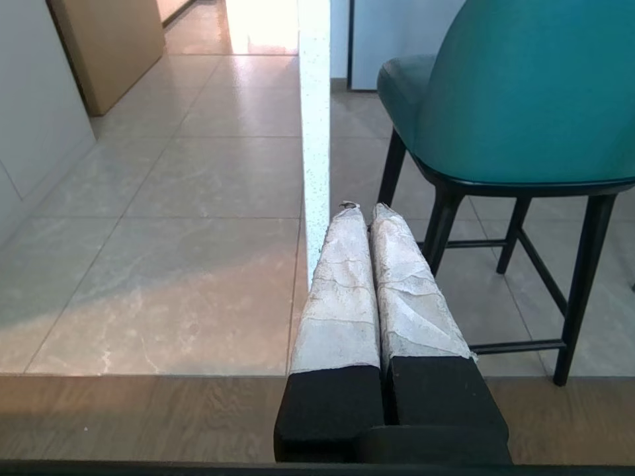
<question>which one closer to camera, the spot at x=633, y=170 or the spot at x=139, y=395?</question>
<answer>The spot at x=633, y=170</answer>
<question>The spot at x=123, y=204 or the spot at x=196, y=416: which one is nearer the camera?</question>
<answer>The spot at x=196, y=416</answer>
<question>Report the depth difference of the spot at x=90, y=287 with respect to the spot at x=586, y=398. I need it in inches. A rough figure will do.</question>
<answer>11 in</answer>
<question>Depth reading at the spot at x=253, y=340 in inches? A rough figure will do.</question>
<answer>43 in</answer>
